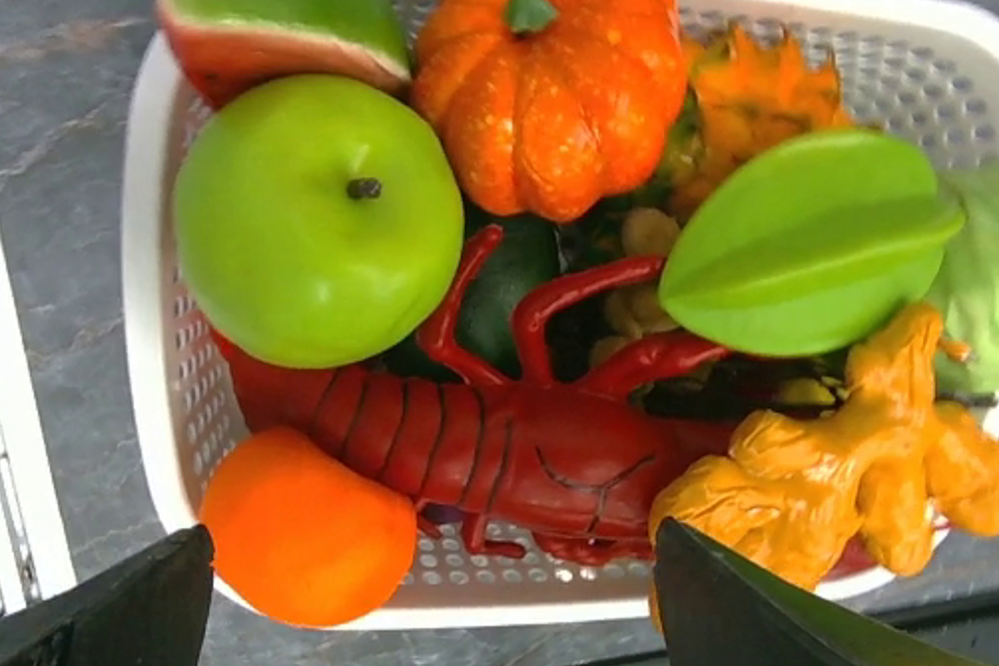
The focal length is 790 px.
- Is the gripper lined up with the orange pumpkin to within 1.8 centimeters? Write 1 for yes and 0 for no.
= 0
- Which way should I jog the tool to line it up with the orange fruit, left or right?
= left
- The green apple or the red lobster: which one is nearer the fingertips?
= green apple
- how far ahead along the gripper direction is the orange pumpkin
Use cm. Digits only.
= 12.5
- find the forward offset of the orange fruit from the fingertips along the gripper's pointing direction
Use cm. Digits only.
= 5.7
